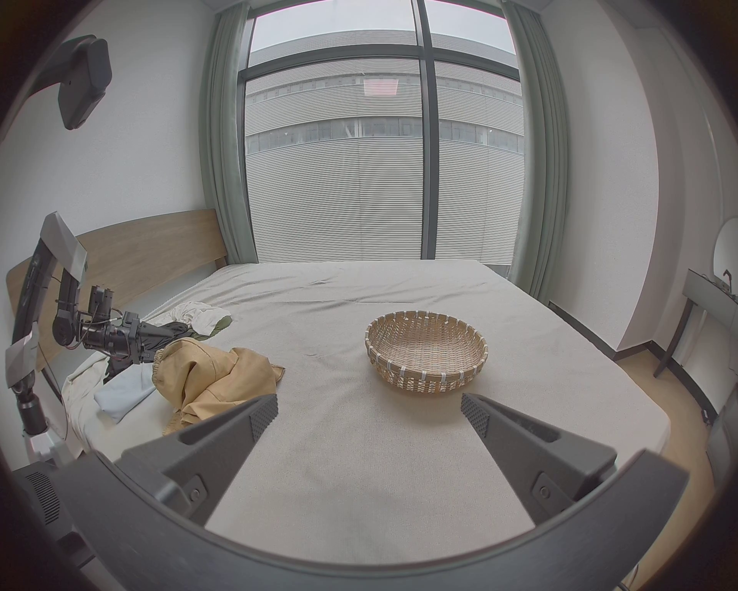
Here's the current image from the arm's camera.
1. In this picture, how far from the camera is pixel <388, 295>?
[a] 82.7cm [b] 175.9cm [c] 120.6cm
[a] 82.7cm
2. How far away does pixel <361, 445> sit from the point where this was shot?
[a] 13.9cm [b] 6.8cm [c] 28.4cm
[c] 28.4cm
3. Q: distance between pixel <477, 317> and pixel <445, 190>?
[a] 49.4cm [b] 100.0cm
[b] 100.0cm
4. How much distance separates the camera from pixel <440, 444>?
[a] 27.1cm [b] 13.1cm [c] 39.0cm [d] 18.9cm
[a] 27.1cm
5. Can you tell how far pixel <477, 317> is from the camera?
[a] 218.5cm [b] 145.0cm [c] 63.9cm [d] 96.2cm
[c] 63.9cm
